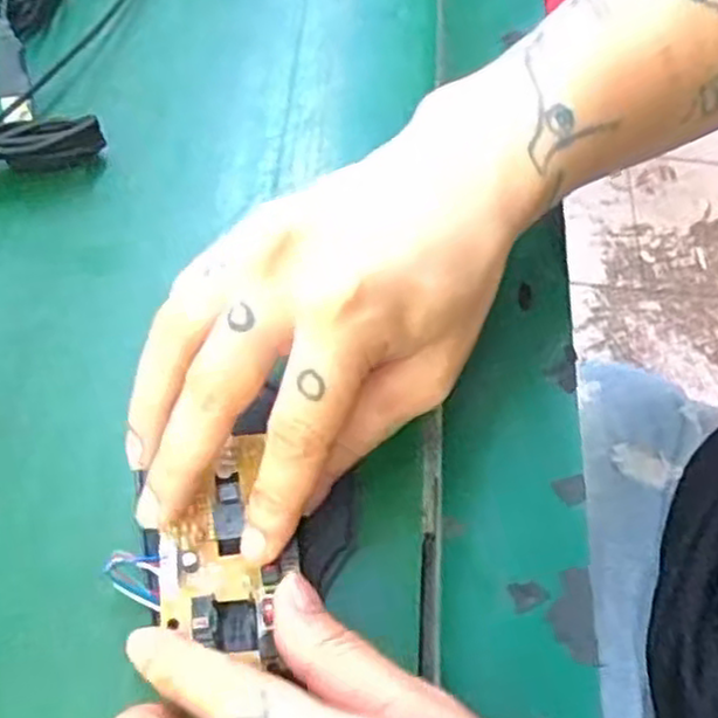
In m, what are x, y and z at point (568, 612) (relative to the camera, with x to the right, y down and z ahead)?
(0.067, 0.081, 0.268)

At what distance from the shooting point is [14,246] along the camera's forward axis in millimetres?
338

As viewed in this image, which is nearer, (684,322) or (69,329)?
(69,329)

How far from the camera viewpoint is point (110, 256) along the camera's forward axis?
13.29 inches

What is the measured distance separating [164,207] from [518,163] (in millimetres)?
159

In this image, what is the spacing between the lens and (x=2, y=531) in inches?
11.11

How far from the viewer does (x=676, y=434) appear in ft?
1.503

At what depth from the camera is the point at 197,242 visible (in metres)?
0.346

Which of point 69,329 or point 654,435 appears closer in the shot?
point 69,329

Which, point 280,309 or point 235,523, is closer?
point 280,309

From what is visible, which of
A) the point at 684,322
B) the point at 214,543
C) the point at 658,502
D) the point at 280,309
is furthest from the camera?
the point at 684,322

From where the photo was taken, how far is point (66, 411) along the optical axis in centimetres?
30.6

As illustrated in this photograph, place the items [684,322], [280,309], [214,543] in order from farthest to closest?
1. [684,322]
2. [214,543]
3. [280,309]

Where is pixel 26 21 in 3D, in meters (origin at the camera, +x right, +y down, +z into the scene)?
(-0.158, -0.160, 0.392)

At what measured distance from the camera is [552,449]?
0.303m

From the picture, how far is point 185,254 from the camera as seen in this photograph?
342 mm

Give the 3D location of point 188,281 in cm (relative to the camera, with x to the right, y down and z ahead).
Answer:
(-5.4, -2.5, 26.1)

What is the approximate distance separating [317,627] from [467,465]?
87 mm

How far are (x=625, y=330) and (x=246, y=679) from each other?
3.816 feet

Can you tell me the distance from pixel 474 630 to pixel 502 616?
0.011 meters

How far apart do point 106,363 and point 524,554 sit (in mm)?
168

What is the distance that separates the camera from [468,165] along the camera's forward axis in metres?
0.271

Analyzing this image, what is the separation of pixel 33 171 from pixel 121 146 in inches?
1.56
